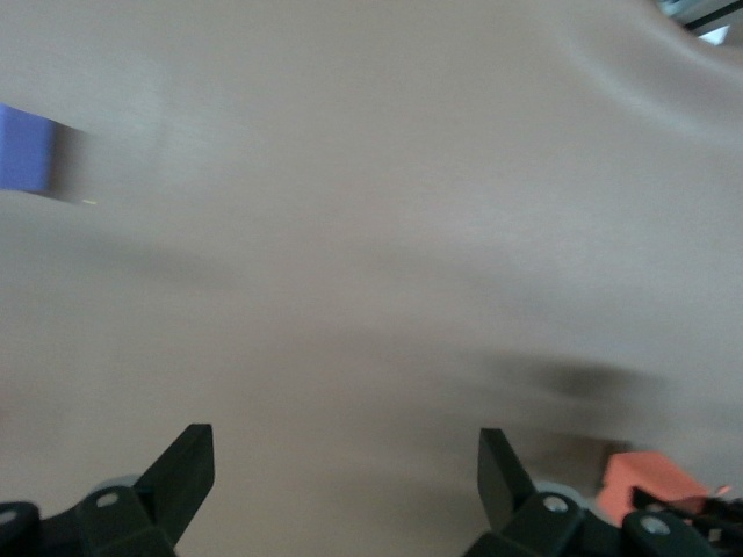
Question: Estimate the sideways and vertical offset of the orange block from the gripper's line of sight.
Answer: 10.8 inches right and 5.6 inches down.

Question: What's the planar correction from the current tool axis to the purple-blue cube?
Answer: 9.9 inches left and 6.2 inches up.

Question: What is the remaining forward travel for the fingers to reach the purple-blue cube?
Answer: 7.2 inches.

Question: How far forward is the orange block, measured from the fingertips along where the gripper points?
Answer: 10.1 inches.

